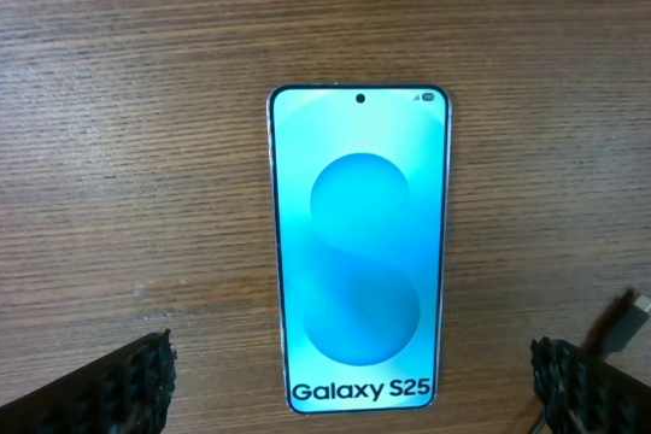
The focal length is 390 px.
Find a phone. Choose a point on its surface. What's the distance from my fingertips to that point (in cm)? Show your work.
Where the fingertips would meet: at (358, 356), depth ~ 9.5 cm
Phone: at (359, 136), depth ~ 15.3 cm
Forward = object depth - fingertip depth = 15.3 - 9.5 = 5.8 cm
Right of the fingertips ~ 0.0 cm
Down from the fingertips ~ -6.5 cm
Straight-line distance = sqrt(forward**2 + right**2 + down**2) = sqrt(5.8**2 + 0.0**2 + (-6.5)**2) = 8.7 cm
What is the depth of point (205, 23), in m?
0.15
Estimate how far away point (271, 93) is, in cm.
15.1
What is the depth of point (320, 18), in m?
0.15
